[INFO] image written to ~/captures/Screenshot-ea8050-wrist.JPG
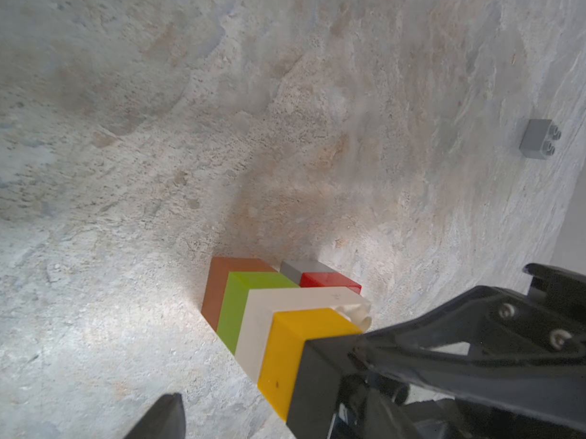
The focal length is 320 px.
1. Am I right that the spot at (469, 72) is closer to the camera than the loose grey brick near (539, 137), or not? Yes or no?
yes
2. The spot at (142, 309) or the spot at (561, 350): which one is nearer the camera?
I'd say the spot at (561, 350).
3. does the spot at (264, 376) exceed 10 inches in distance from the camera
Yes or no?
no
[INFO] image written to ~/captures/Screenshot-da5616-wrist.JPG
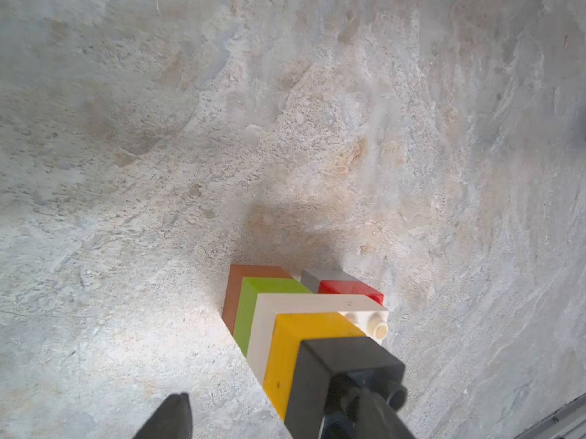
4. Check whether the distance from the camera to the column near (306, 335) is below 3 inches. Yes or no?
no
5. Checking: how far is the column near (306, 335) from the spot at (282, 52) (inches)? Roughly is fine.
Roughly 5 inches in a straight line.
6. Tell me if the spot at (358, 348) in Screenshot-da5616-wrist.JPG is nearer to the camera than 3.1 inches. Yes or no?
no
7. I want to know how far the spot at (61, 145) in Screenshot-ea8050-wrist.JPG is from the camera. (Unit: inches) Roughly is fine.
I'd say 4 inches.
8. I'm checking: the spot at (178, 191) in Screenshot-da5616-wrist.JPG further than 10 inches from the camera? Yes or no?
no
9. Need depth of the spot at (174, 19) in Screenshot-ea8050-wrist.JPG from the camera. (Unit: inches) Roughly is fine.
Close to 5 inches.
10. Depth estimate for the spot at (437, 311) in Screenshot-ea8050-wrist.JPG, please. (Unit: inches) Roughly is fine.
Depth: 5 inches.
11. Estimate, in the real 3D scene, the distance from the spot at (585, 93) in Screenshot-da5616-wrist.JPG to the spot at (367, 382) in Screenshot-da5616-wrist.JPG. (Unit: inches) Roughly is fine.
Looks like 13 inches.
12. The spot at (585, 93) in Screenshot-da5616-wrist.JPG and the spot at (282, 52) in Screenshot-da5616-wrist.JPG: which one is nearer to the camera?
The spot at (282, 52) in Screenshot-da5616-wrist.JPG is the nearer one.
